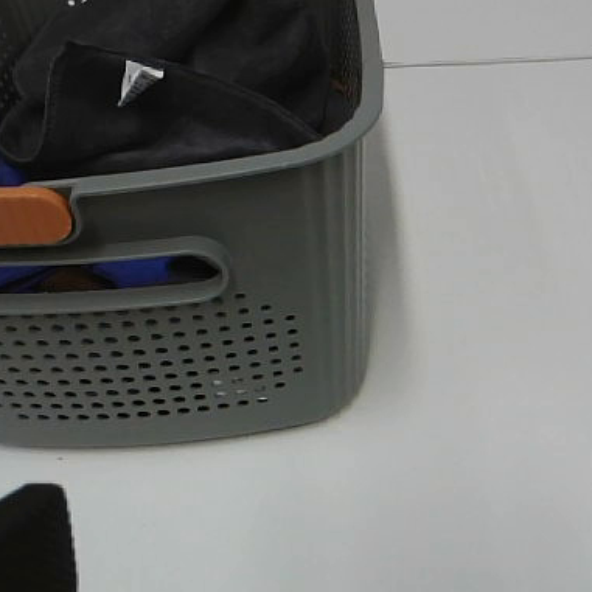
Question: Looking from the gripper camera, is the small white tag or the grey basket seen at x=148, y=370 the one farther from the fingertips?
Answer: the small white tag

Question: If the goal is to move the gripper toward the towel seen at x=179, y=81, is the correct sideways direction left or right?
Answer: left

Question: In the image, does the grey basket seen at x=148, y=370 appear up or down from the towel seen at x=179, y=81?
Answer: down

Question: After the gripper moves 20 centimetres in its pointing direction, are the fingertips short of the point level with the towel seen at x=179, y=81?
Answer: yes

